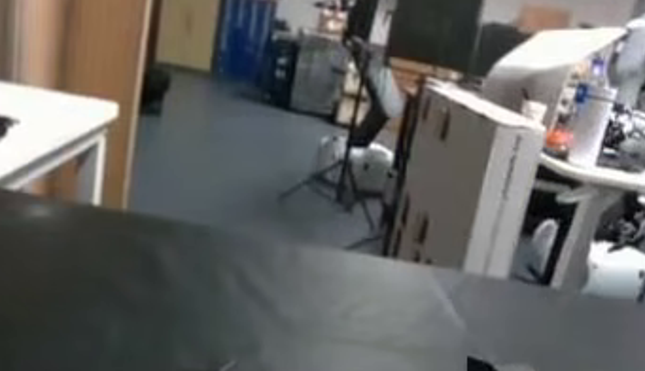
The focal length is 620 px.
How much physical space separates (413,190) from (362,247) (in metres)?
0.987

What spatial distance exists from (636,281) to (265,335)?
283.0 centimetres

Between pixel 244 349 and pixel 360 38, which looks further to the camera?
pixel 360 38

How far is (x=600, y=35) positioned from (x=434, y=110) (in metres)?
1.113

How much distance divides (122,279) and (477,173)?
104.6 centimetres

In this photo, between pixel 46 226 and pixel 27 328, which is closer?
pixel 27 328

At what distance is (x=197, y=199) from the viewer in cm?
324.5

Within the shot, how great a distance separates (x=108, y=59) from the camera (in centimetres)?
211.8

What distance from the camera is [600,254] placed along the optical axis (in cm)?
287.3

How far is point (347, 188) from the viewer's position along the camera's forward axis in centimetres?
369.1

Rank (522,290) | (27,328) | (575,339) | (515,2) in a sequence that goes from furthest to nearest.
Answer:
(515,2) → (522,290) → (575,339) → (27,328)

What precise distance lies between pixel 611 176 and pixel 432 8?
1069mm

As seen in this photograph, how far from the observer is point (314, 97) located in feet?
21.653

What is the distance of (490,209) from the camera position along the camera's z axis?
1.368 m

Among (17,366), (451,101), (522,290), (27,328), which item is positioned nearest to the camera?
(17,366)

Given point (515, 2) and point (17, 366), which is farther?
point (515, 2)

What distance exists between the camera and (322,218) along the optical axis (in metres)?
3.329

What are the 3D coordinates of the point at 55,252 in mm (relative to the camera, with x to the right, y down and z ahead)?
(-226, 57, 526)

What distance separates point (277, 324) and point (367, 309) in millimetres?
92

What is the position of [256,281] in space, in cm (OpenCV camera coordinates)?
(-5.8, 8.5, 54.5)

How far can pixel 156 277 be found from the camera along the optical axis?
51.4 cm

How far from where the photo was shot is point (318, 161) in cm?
424.3

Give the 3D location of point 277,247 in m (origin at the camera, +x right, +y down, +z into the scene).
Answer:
(-0.046, 0.062, 0.626)
